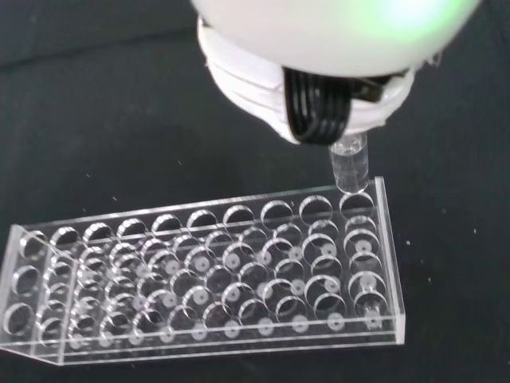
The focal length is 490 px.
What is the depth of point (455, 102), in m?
0.386
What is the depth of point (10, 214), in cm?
43.6
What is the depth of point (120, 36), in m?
0.510
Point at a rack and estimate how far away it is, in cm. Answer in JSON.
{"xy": [206, 274], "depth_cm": 36.4}
